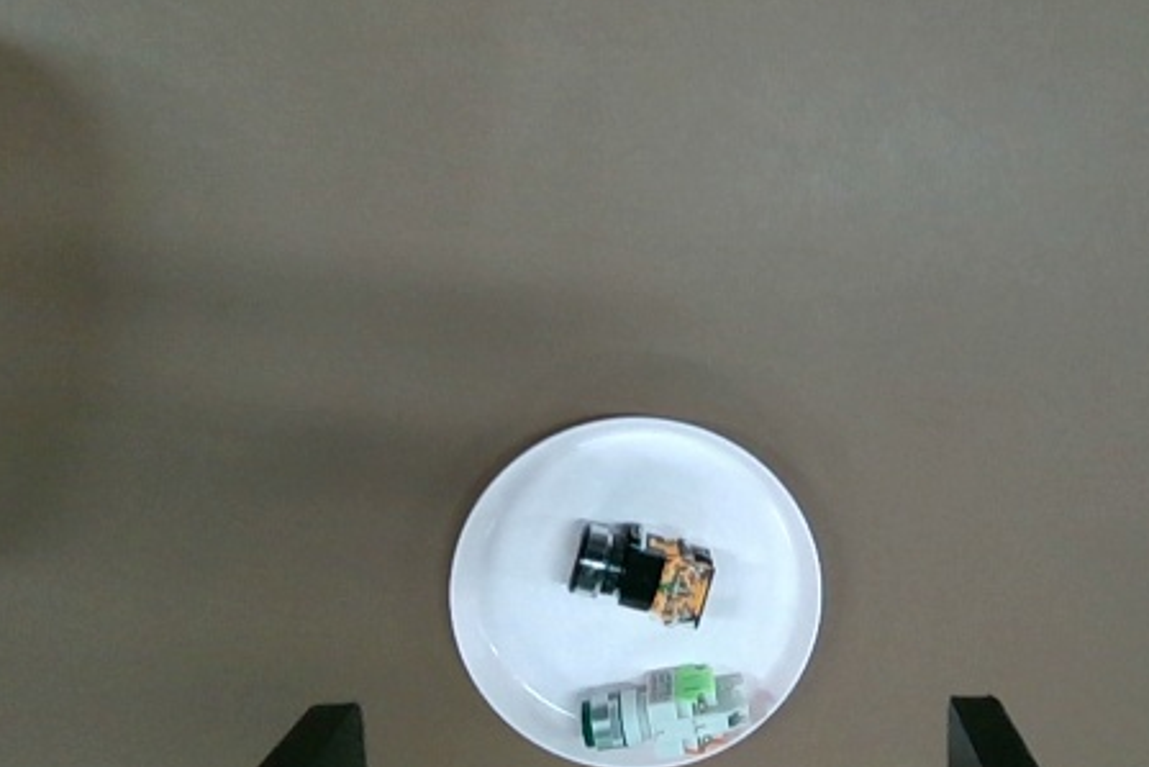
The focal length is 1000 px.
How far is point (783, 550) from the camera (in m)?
0.50
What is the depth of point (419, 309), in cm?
48.1
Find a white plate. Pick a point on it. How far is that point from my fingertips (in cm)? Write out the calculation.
Where the fingertips would meet: pixel (655, 719), depth ~ 16.4 cm
White plate: pixel (537, 642), depth ~ 50.5 cm
Forward = object depth - fingertip depth = 50.5 - 16.4 = 34.1 cm
Right of the fingertips ~ -8.3 cm
Down from the fingertips ~ 8.5 cm
Straight-line distance = sqrt(forward**2 + right**2 + down**2) = sqrt(34.1**2 + (-8.3)**2 + 8.5**2) = 36.1 cm
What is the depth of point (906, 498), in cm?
50.8
